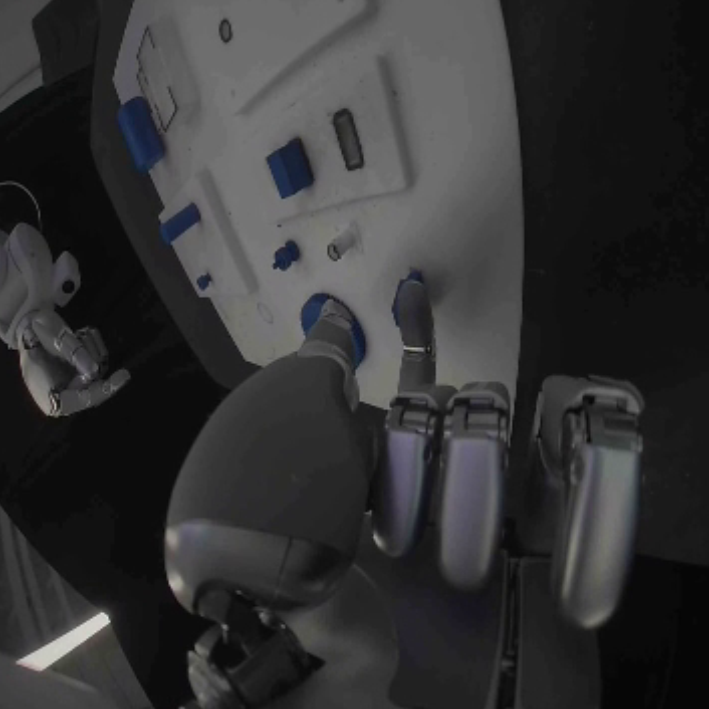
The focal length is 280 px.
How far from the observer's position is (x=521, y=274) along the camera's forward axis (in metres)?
0.116

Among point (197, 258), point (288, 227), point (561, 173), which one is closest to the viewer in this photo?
point (561, 173)

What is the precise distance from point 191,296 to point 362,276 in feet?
1.342

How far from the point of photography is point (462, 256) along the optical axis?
130mm

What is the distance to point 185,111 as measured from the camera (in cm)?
16.1

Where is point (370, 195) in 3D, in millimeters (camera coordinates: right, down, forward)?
(8, -65, 132)

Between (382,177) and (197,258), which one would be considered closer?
(382,177)

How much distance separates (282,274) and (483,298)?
169mm

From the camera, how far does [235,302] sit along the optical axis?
32.8 cm

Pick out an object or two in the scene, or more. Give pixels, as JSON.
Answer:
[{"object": "large round blue knob", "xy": [314, 316]}]

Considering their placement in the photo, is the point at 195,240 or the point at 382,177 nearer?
the point at 382,177

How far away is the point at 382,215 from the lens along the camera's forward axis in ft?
0.474

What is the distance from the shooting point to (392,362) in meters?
0.217

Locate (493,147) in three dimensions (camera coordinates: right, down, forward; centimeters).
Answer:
(5.7, -6.9, 9.2)

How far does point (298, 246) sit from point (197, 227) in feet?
0.444

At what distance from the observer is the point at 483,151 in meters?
0.096

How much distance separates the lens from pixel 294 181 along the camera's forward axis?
13.6 centimetres

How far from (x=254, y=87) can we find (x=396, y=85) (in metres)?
0.087
